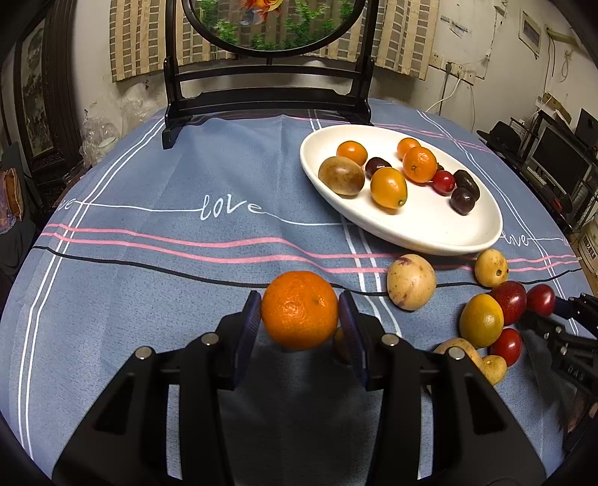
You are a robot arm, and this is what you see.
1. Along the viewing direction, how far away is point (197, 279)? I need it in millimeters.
154 mm
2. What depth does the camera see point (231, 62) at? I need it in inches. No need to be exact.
29 in
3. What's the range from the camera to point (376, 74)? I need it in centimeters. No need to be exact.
82 cm
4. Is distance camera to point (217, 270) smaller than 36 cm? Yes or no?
yes
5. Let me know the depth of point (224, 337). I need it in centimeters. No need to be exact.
8 cm
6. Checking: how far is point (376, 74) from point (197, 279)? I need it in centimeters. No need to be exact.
111 cm
